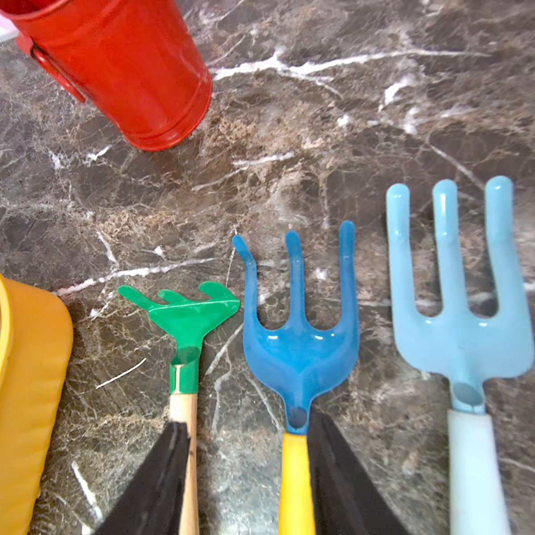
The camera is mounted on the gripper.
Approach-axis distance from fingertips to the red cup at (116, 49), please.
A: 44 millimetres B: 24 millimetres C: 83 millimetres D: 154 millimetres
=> D
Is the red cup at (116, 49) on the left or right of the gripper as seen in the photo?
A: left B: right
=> A
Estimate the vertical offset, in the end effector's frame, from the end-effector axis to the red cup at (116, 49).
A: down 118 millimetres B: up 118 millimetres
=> B
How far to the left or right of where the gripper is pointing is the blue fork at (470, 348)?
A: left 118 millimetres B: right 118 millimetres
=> B
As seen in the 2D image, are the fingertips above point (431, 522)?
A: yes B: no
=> A
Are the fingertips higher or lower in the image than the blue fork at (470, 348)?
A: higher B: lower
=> B
